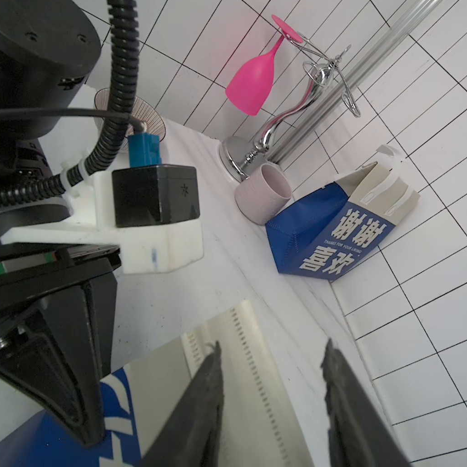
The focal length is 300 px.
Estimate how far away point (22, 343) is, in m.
0.169
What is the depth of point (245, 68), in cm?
62.2
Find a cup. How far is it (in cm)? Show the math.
Position in the image: (264, 193)
Opposite edges: (242, 213), (284, 175)
Size in pixels = √((284 - 242)² + (213 - 175)²) = 57 px
Real size ≈ 12.4 cm
Depth = focal length × real size / size in pixels = 300 × 12.4 / 57 = 65.3 cm
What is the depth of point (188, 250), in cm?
14.1
